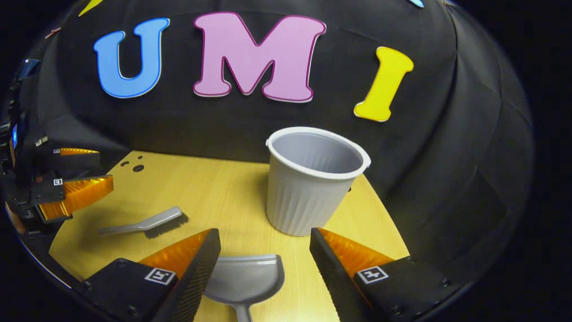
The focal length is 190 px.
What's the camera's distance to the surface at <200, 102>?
483 mm
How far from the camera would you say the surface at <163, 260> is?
78 mm
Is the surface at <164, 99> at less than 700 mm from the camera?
yes
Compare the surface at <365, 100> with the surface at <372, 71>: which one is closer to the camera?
the surface at <372, 71>
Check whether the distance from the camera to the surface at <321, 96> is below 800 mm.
yes
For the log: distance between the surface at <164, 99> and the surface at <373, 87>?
667 mm
